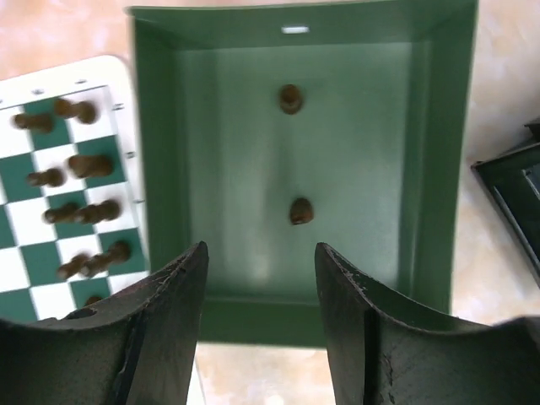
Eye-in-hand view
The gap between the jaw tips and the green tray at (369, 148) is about five inches.
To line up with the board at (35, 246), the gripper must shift left.
